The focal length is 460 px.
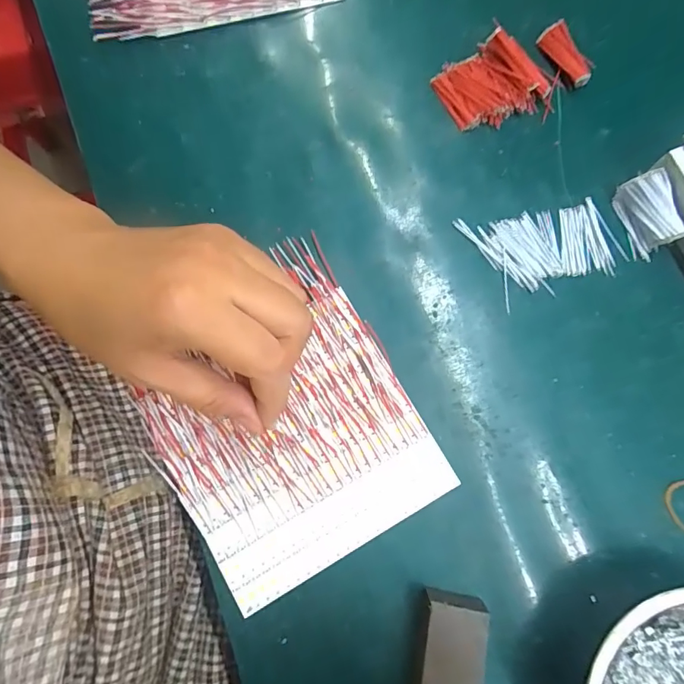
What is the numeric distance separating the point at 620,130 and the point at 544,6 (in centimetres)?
11.1

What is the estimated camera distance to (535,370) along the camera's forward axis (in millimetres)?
286

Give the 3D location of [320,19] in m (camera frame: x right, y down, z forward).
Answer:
(-0.016, -0.235, 0.338)

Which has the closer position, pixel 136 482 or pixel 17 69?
pixel 136 482

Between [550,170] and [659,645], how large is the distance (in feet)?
0.932

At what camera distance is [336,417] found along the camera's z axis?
27.8 centimetres

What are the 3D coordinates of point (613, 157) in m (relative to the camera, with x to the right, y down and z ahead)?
(0.181, -0.124, 0.311)

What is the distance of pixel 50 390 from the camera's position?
301mm

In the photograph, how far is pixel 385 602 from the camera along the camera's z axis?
0.263m

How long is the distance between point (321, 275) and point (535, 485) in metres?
0.180

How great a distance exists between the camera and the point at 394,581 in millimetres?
264

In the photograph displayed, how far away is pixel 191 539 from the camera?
0.340 m

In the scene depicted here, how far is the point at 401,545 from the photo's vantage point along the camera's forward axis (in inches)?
10.51

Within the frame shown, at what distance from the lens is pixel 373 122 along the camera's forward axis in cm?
32.0

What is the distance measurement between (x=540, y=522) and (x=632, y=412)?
0.087 m

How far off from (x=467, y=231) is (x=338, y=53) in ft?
0.532

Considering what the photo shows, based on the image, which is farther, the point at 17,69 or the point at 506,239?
the point at 17,69

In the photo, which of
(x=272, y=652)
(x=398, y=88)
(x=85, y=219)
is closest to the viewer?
(x=85, y=219)

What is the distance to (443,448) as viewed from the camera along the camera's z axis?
10.87 inches

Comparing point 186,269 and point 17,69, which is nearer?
point 186,269

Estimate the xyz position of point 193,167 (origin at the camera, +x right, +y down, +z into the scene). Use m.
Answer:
(-0.100, -0.118, 0.313)

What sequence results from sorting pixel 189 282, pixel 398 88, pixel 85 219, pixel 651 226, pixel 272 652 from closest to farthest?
pixel 189 282 < pixel 85 219 < pixel 272 652 < pixel 651 226 < pixel 398 88

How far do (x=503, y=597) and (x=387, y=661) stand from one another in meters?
0.074
